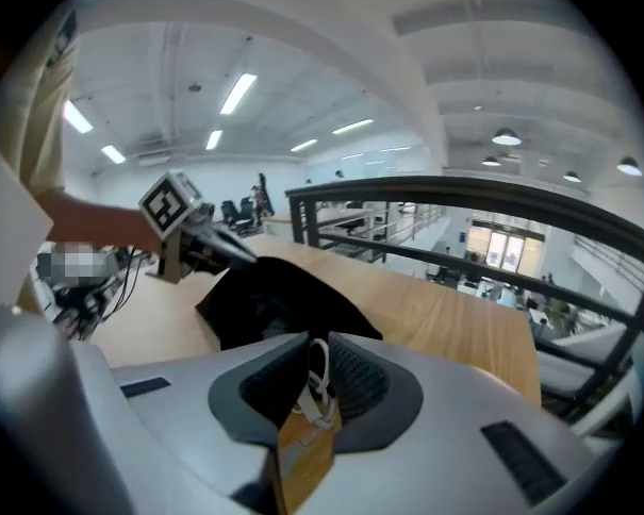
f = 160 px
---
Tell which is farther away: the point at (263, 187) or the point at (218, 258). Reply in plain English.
The point at (263, 187), by depth.
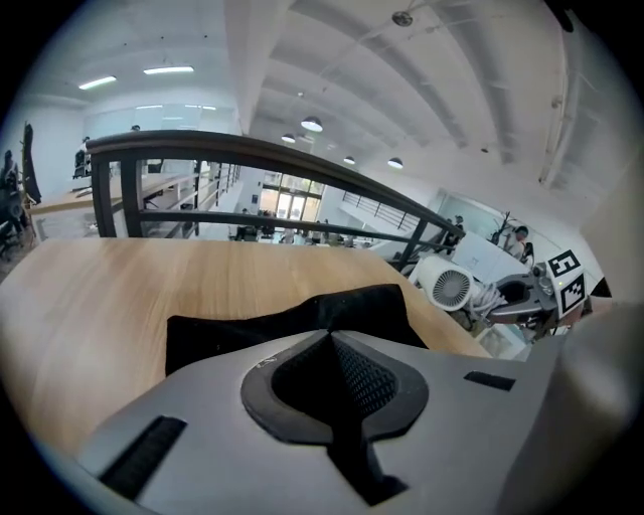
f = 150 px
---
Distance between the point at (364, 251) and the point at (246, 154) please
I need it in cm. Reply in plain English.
Estimated: 50.7 cm.
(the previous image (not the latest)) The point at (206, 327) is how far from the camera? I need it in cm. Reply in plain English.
That's 27.4 cm.
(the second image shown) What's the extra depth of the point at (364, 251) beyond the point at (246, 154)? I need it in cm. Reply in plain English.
My estimate is 25.0 cm.
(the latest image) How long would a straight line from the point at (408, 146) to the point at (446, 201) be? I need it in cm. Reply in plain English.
roughly 263.7 cm
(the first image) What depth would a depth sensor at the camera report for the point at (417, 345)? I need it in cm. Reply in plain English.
Depth: 21.2 cm.
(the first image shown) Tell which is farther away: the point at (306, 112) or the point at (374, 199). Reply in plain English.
The point at (306, 112) is farther.
